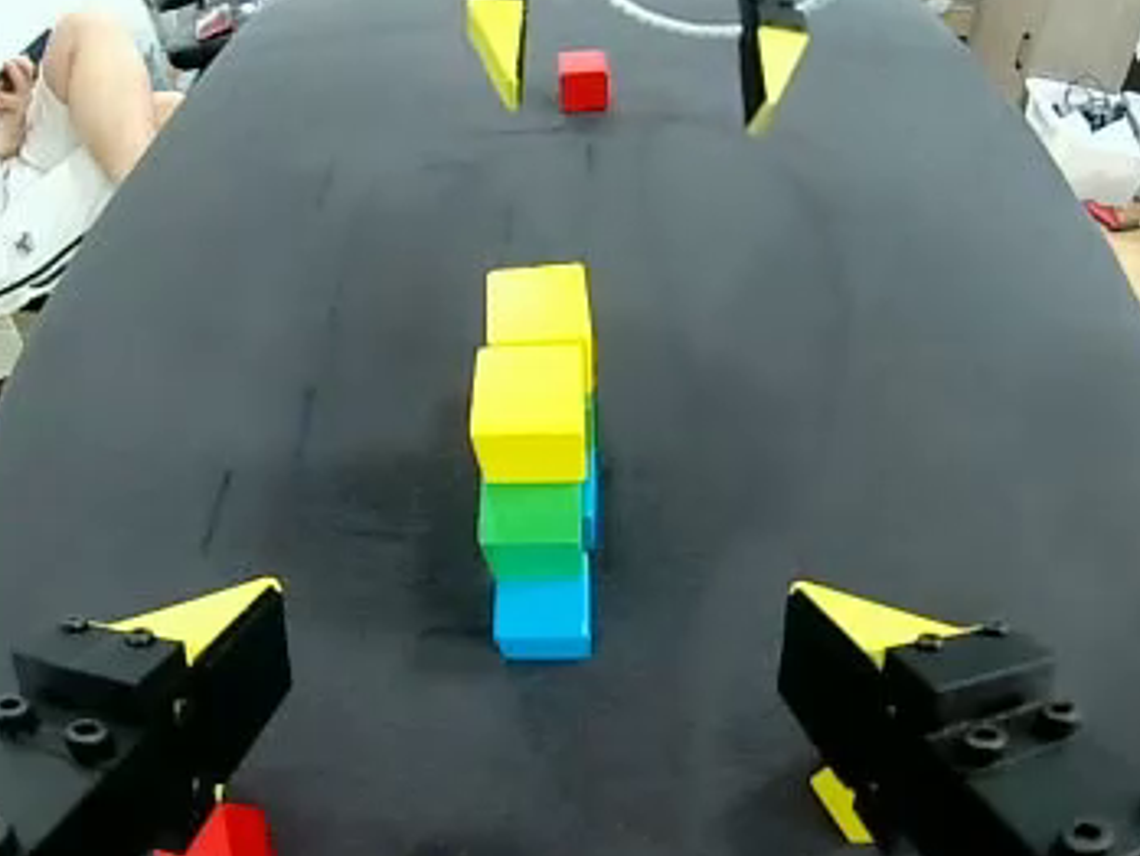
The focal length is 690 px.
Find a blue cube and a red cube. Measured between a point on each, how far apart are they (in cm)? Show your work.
Blue cube: pixel (540, 612), depth ≈ 20.6 cm
Red cube: pixel (583, 66), depth ≈ 41.5 cm
Offset in the image plane ≈ 26.3 cm
Depth offset = 41.5 − 20.6 = 20.9 cm
Distance = √(offset in the image plane² + depth offset²) = √(26.3² + 20.9²) = 33.6 cm
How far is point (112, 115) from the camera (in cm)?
92.6
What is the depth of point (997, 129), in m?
0.41
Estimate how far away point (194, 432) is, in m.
0.30
